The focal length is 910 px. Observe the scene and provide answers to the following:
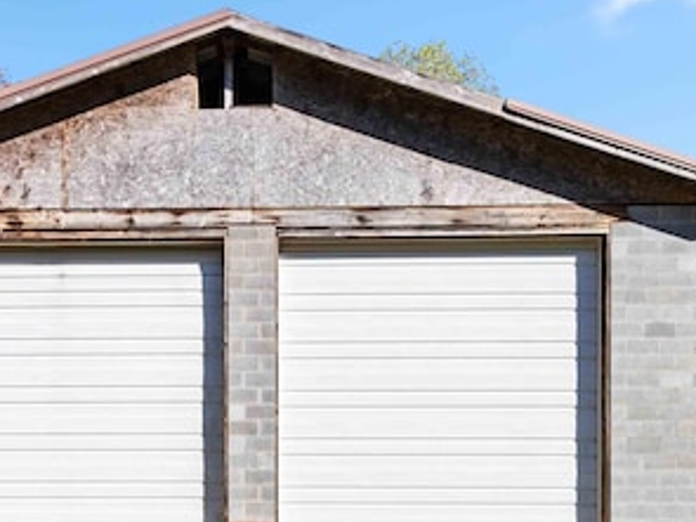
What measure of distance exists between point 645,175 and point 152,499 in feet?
17.0

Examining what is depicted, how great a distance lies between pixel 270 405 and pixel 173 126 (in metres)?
2.61

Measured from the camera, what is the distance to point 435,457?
26.9 ft

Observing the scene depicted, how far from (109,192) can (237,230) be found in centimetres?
118

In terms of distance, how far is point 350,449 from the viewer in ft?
26.7

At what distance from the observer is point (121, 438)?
799 centimetres

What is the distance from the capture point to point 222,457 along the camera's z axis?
796cm

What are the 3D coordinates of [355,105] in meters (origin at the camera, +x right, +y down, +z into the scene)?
(0.04, -1.37, 8.28)

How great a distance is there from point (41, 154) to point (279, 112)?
7.06ft

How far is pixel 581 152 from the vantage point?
27.4 ft

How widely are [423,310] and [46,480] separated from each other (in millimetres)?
3744

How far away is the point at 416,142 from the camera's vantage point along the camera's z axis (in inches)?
326

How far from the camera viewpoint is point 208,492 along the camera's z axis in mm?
7977

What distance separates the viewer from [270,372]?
798 centimetres

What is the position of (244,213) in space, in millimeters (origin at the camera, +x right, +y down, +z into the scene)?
(-926, -416, 8087)

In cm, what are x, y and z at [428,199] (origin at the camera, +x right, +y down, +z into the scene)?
(68, -53, 823)

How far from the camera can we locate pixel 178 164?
26.5 feet

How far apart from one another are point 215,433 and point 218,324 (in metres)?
0.98
